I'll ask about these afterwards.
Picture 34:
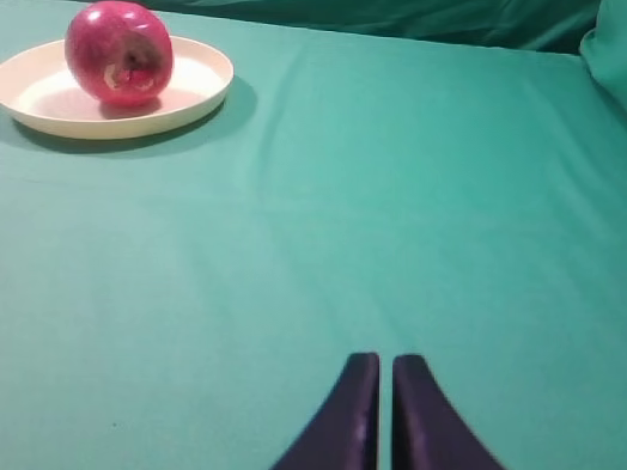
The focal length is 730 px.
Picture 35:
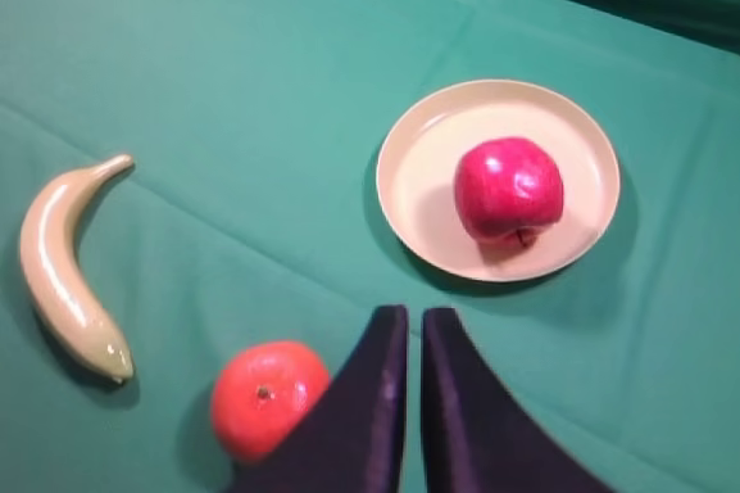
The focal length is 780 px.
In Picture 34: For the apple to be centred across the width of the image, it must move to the right.
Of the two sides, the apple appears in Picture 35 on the right.
